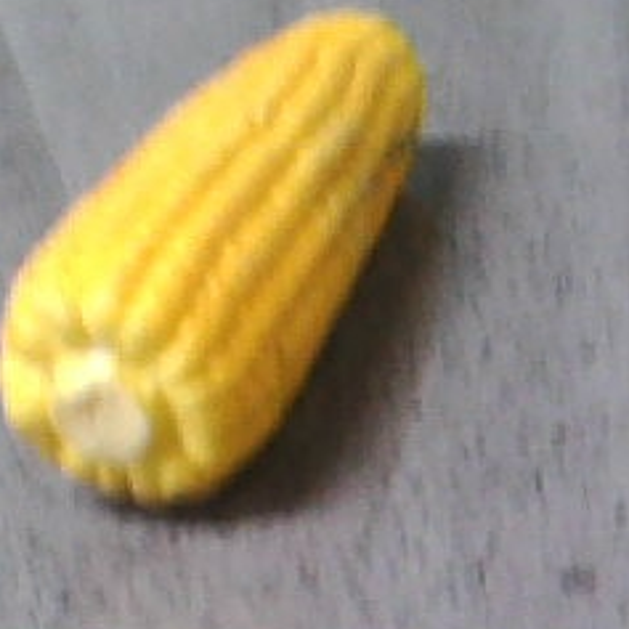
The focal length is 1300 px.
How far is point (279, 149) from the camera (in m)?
0.25
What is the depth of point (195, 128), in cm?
25.3
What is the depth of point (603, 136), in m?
0.34
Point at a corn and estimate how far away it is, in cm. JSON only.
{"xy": [171, 314], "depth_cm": 20.8}
